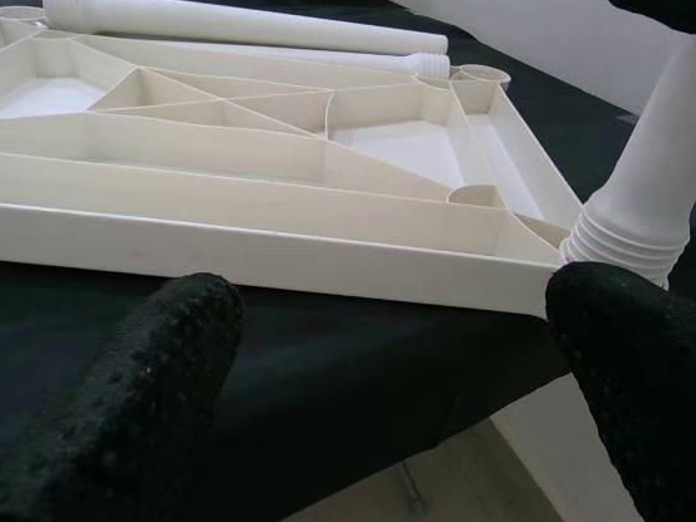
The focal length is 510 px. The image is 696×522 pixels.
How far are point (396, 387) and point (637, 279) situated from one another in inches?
6.54

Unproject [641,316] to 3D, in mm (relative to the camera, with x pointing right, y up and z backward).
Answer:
(43, -8, -73)

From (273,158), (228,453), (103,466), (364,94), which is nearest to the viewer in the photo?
(103,466)

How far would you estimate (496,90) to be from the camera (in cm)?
47.0

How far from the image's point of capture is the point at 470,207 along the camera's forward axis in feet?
0.891

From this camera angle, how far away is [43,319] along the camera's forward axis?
0.728 ft

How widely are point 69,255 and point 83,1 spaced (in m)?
0.335

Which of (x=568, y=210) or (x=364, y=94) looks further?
(x=364, y=94)

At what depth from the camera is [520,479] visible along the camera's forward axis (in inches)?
32.44

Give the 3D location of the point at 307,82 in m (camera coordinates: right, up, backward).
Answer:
(-0.038, 0.168, -0.477)

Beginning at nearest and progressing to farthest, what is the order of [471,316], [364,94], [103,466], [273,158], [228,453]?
[103,466]
[228,453]
[471,316]
[273,158]
[364,94]

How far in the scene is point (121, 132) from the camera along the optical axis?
0.326m

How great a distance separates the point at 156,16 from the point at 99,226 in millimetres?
332

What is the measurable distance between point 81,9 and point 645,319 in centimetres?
52.7

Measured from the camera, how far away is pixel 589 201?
0.249m

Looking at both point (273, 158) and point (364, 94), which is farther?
point (364, 94)

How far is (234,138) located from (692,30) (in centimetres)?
25.0

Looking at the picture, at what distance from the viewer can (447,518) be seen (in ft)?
2.782

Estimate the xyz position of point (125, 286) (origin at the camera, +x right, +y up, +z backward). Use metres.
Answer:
(-0.103, -0.012, -0.239)

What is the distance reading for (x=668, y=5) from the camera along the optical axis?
0.570 ft

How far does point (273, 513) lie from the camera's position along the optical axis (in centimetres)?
23.6

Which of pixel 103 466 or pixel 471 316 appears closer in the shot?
pixel 103 466

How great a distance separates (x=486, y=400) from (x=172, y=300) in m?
0.234
